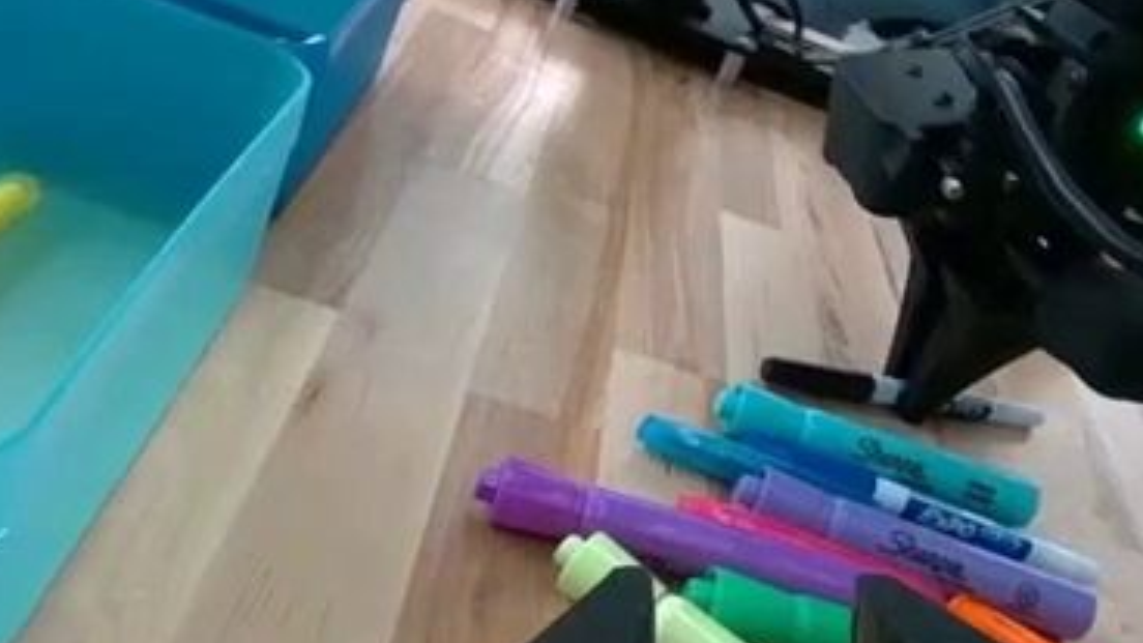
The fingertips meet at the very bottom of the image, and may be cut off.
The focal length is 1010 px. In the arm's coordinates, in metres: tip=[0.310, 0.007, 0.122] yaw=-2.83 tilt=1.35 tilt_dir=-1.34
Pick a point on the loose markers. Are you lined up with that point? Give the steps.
Loose markers: at (846, 554)
Where the gripper would land if lowered straight down: below the picture
Gap right in the picture ≈ 0.078 m
Gap up in the picture ≈ 0.159 m
Picture right, in the arm's axes = (cos(yaw), sin(yaw)) = (cos(-2.83), sin(-2.83)) = (-0.952, -0.307)
Picture up, in the arm's axes = (-sin(yaw), cos(yaw)) = (0.307, -0.952)
Move = gap right · picture right + gap up · picture up = 0.078 · (-0.952, -0.307) + 0.159 · (0.307, -0.952) = (-0.025, -0.175) m
Target = tip + move = (0.310, 0.007) + (-0.025, -0.175) = (0.285, -0.168) m
Distance to move = √((-0.025)² + (-0.175)²) = 0.177 m
Lined up (within 0.02 m)? 0.177 ≥ 0.02, so no
